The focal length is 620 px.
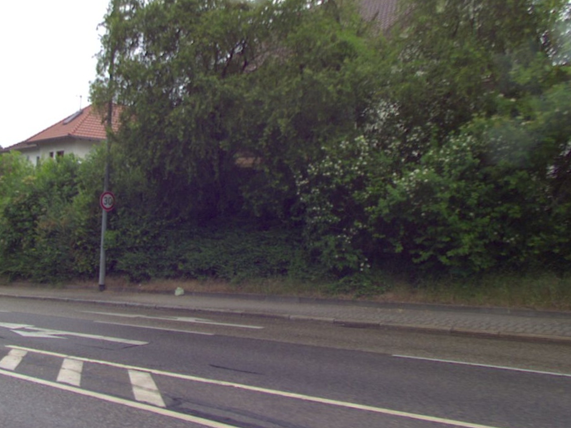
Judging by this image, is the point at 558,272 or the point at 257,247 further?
the point at 257,247

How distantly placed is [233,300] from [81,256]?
251 inches

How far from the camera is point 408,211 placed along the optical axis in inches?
558

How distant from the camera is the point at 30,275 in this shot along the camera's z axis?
2110cm

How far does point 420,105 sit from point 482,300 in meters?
4.41

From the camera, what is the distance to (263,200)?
640 inches

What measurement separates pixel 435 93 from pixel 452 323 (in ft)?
16.0

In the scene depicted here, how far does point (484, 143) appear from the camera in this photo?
13151mm

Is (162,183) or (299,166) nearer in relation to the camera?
(299,166)

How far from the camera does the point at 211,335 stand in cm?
1071

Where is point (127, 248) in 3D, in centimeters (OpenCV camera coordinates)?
(-487, 103, 1879)

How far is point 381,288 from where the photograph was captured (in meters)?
15.0

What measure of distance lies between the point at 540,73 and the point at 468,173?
219 centimetres

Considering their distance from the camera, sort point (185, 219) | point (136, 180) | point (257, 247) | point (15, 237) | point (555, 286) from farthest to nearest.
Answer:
point (15, 237)
point (136, 180)
point (185, 219)
point (257, 247)
point (555, 286)

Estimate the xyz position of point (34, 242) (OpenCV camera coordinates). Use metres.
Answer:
(-9.02, 1.00, 21.32)

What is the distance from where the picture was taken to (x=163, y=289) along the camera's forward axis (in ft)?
58.5

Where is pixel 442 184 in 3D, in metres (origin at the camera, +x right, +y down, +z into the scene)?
(3.07, -0.56, 13.51)

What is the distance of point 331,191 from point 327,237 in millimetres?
1088

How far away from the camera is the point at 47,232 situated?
20114 millimetres

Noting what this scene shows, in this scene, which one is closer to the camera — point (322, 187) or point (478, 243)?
point (478, 243)

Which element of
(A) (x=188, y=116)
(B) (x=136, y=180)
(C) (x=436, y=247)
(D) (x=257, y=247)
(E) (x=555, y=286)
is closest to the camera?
(E) (x=555, y=286)

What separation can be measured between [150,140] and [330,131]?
464cm

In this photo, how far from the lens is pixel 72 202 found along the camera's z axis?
2146 cm
